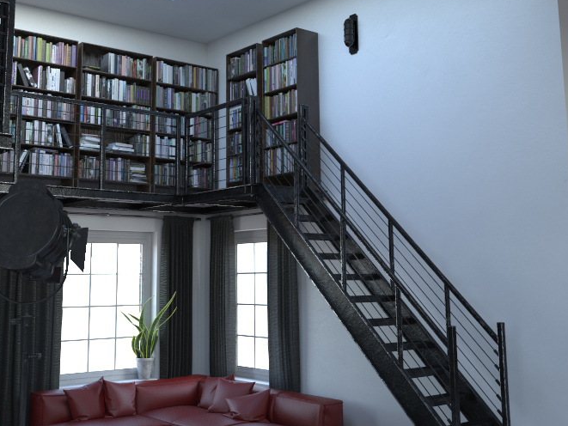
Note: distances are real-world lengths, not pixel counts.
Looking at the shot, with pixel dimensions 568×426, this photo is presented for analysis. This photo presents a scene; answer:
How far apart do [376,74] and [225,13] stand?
2.05 metres

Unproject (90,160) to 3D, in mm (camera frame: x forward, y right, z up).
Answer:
(7822, -2007, 547)

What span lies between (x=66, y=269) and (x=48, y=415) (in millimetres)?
4604

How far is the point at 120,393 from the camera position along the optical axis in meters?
7.52

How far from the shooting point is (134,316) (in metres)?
8.41

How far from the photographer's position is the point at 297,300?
7.68 meters

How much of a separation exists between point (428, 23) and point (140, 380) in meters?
4.78

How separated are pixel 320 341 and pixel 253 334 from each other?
124 centimetres

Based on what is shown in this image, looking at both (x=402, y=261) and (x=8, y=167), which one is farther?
(x=8, y=167)

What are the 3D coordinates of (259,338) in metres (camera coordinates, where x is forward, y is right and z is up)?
(8.39, -0.26, -1.36)

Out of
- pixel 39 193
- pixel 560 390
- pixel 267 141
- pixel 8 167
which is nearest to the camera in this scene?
pixel 39 193

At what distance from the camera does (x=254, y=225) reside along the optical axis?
831 centimetres

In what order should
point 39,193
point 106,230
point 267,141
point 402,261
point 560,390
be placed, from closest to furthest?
1. point 39,193
2. point 560,390
3. point 402,261
4. point 267,141
5. point 106,230

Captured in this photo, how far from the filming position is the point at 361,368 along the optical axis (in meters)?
7.03

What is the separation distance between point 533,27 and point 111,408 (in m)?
5.10

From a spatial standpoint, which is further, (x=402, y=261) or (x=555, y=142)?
(x=402, y=261)

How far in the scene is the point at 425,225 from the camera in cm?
653

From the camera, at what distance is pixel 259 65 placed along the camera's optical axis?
795cm

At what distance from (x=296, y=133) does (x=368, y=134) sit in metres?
0.78

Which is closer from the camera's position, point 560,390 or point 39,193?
point 39,193

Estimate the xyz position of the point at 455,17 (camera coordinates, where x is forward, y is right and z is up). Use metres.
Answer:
(6.36, 1.44, 1.65)

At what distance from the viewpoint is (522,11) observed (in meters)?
5.88

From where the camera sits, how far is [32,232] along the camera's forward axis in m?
3.08
